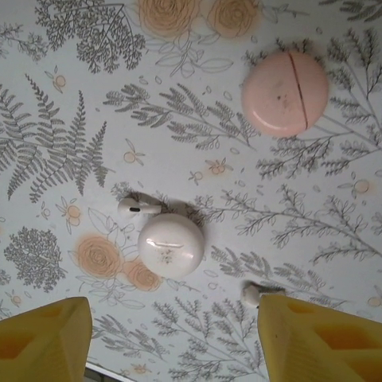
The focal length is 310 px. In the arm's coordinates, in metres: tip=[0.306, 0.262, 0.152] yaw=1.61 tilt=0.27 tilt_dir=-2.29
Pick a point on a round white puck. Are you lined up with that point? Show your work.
Round white puck: pixel (170, 246)
Going straight down, the gripper lands at: (210, 192)
Error right in the picture ≈ -0.025 m
Error up in the picture ≈ -0.034 m
Picture right, in the arm's axes = (cos(yaw), sin(yaw)) = (cos(1.61), sin(1.61)) = (-0.039, 0.999)
Picture up, in the arm's axes = (-sin(yaw), cos(yaw)) = (-0.999, -0.039)
Move = error right × picture right + error up × picture up = -0.025 × (-0.039, 0.999) + (-0.034) × (-0.999, -0.039) = (0.035, -0.024) m
Goal = tip + move = (0.306, 0.262) + (0.035, -0.024) = (0.341, 0.238) m
Length of the move = √(0.035² + (-0.024)²) = 0.042 m
Lined up (within 0.02 m)? 0.042 ≥ 0.02, so no
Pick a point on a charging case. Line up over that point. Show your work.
Charging case: pixel (286, 93)
Going straight down, the gripper lands at: (210, 192)
Error right in the picture ≈ 0.045 m
Error up in the picture ≈ 0.067 m
Picture right, in the arm's axes = (cos(yaw), sin(yaw)) = (cos(1.61), sin(1.61)) = (-0.039, 0.999)
Picture up, in the arm's axes = (-sin(yaw), cos(yaw)) = (-0.999, -0.039)
Move = error right × picture right + error up × picture up = 0.045 × (-0.039, 0.999) + 0.067 × (-0.999, -0.039) = (-0.069, 0.042) m
Goal = tip + move = (0.306, 0.262) + (-0.069, 0.042) = (0.237, 0.304) m
Length of the move = √((-0.069)² + 0.042²) = 0.081 m
Lined up already (within 0.02 m)? 0.081 ≥ 0.02, so no
